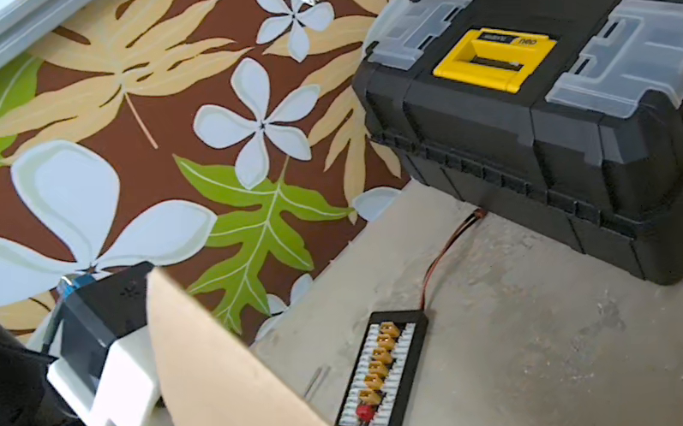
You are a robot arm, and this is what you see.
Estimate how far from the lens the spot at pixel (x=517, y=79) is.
49.7 centimeters or so.
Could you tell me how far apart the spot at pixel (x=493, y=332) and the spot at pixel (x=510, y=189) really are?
Around 13.8 centimeters, point to point.
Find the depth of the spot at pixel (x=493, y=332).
The spot at pixel (x=493, y=332) sits about 57.2 centimeters away.
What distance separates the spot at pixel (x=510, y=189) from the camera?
Estimated at 54.0 centimeters.
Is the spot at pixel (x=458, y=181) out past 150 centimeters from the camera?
No.
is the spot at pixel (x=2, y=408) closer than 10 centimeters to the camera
No.
